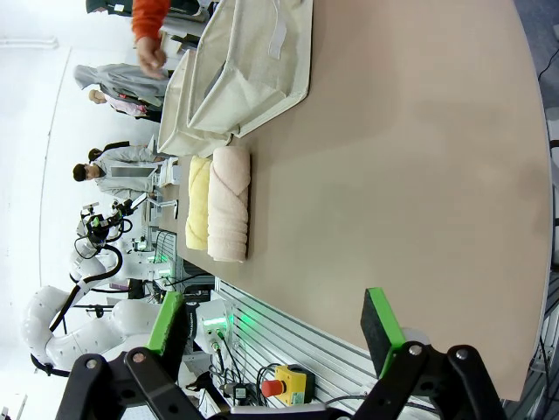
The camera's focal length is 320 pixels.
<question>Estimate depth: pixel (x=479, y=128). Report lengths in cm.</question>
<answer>21.6 cm.</answer>
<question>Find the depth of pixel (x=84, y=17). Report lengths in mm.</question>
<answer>3584 mm.</answer>
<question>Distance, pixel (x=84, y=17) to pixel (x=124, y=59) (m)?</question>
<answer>1.160 m.</answer>
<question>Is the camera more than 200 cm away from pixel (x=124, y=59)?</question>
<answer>Yes.</answer>
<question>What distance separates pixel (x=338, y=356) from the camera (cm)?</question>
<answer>56.3 cm.</answer>
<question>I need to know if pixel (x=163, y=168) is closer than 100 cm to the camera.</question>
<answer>No.</answer>
